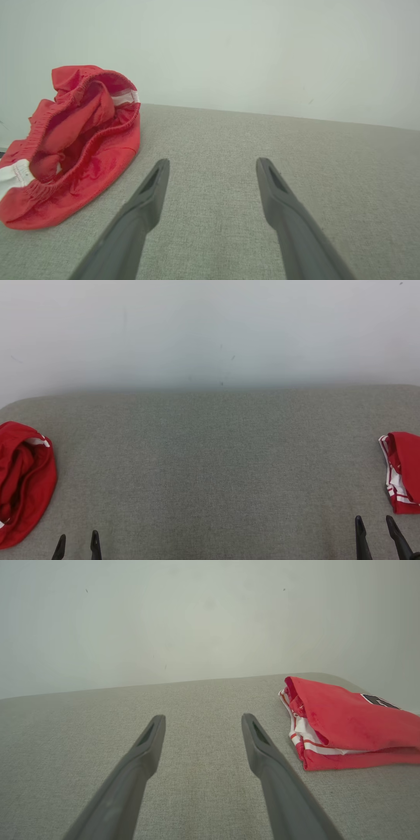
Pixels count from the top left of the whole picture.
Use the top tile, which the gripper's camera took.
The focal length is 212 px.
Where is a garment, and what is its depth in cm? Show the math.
Position in the image: (70, 146)
Opposite edges: (15, 228), (120, 73)
Size in the image = √((120 − 15)² + (228 − 73)²) = 187 px
Physical size ≈ 20.4 cm
Distance from the camera = focal length × physical size / size in the image = 212 × 20.4 / 187 = 23.1 cm
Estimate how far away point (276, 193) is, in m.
0.087
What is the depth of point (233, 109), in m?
0.647
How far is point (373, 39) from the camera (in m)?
0.529
